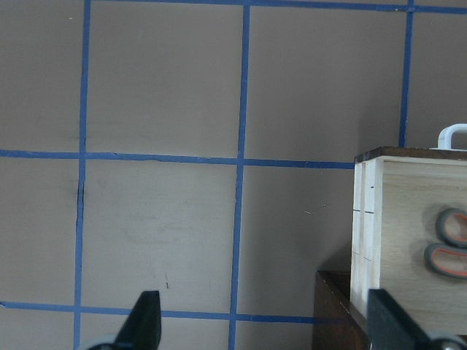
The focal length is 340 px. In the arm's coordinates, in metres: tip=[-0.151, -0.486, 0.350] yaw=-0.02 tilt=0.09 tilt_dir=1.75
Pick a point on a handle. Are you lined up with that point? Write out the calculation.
Handle: pixel (445, 138)
Where the gripper would land: (247, 208)
Error right in the picture ~ 0.212 m
Error up in the picture ~ 0.092 m
Picture right, in the arm's axes = (cos(yaw), sin(yaw)) = (cos(-0.02), sin(-0.02)) = (1.000, -0.020)
Picture up, in the arm's axes = (-sin(yaw), cos(yaw)) = (0.020, 1.000)
Move = error right * picture right + error up * picture up = 0.212 * (1.000, -0.020) + 0.092 * (0.020, 1.000) = (0.214, 0.088) m
Goal = tip + move = (-0.151, -0.486) + (0.214, 0.088) = (0.063, -0.398) m
Length of the move = sqrt(0.214**2 + 0.088**2) = 0.231 m
Lined up (within 0.02 m)? 0.231 >= 0.02, so no
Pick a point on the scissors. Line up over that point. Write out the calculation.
Scissors: pixel (446, 259)
Where the gripper would land: (247, 208)
Error right in the picture ~ 0.227 m
Error up in the picture ~ -0.044 m
Picture right, in the arm's axes = (cos(yaw), sin(yaw)) = (cos(-0.02), sin(-0.02)) = (1.000, -0.020)
Picture up, in the arm's axes = (-sin(yaw), cos(yaw)) = (0.020, 1.000)
Move = error right * picture right + error up * picture up = 0.227 * (1.000, -0.020) + (-0.044) * (0.020, 1.000) = (0.226, -0.049) m
Goal = tip + move = (-0.151, -0.486) + (0.226, -0.049) = (0.075, -0.535) m
Length of the move = sqrt(0.226**2 + (-0.049)**2) = 0.231 m
Lined up already (within 0.02 m)? 0.231 >= 0.02, so no
